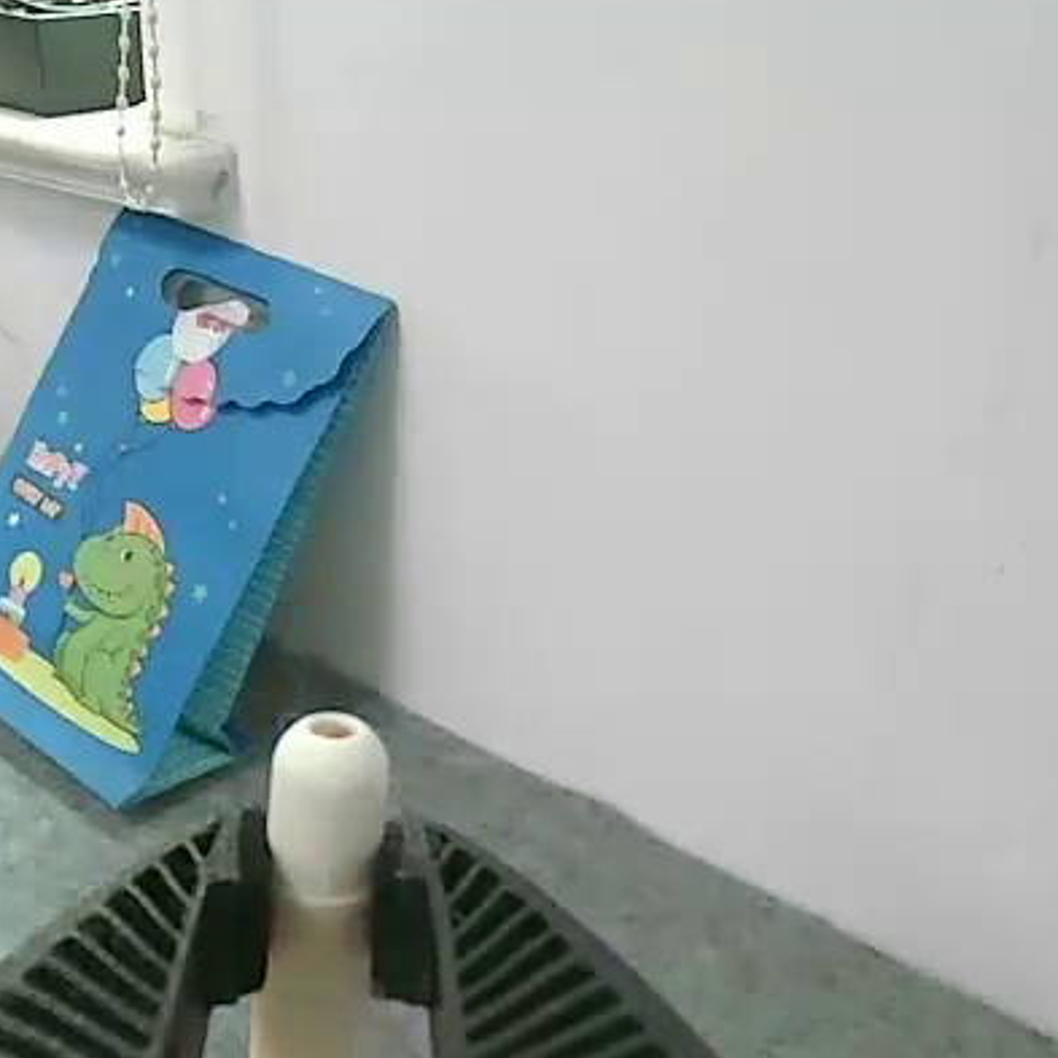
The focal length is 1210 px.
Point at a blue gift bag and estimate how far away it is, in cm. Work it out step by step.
Pixel: (152, 512)
Endpoints: (51, 757), (246, 246)
Span in the image = √((246 − 51)² + (757 − 246)²) = 547 px
Real span ≈ 28.2 cm
Depth = focal length × real span / span in the image = 1210 × 28.2 / 547 = 62.4 cm
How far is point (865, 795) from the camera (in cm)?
49.0
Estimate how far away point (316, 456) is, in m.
0.579
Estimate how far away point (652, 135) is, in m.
0.465
